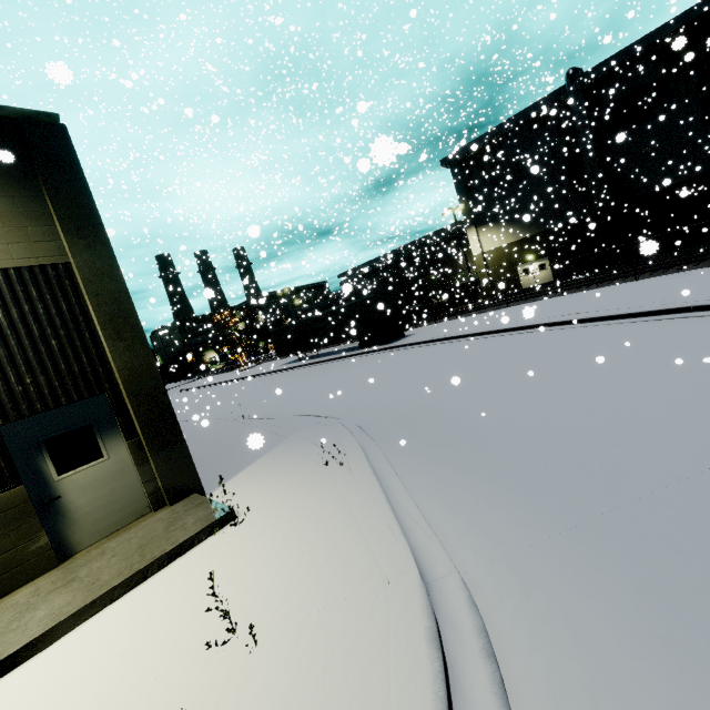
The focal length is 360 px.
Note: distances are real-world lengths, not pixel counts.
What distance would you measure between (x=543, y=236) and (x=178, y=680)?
3991 centimetres

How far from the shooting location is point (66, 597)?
16.1 feet

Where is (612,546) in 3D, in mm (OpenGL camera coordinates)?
(2588, -1920, -3562)

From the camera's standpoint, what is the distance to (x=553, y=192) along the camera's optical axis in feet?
108

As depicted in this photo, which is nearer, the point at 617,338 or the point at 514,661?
the point at 514,661

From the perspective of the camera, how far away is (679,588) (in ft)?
9.75

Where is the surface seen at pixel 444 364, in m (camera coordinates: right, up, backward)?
(3.57, -0.38, -14.21)

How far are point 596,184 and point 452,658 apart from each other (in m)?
36.5

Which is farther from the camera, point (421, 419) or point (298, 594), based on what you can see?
point (421, 419)

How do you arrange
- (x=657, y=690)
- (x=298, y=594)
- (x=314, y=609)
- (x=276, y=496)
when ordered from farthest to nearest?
(x=276, y=496) → (x=298, y=594) → (x=314, y=609) → (x=657, y=690)

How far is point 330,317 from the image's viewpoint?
87.1ft

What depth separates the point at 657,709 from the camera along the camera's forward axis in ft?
7.48

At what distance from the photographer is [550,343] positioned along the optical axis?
40.3 feet

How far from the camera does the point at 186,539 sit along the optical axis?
5.50 meters

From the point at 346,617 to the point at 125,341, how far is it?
20.4 feet

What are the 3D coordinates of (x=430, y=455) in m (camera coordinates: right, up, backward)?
(1.45, -1.91, -6.75)

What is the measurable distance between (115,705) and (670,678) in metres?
4.50

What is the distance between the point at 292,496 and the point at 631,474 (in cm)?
504

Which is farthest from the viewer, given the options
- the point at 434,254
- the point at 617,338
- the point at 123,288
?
the point at 434,254

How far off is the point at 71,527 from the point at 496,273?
40.0 meters

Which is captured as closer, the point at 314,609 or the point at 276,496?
the point at 314,609

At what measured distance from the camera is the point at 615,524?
384 centimetres

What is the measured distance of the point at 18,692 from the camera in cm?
373
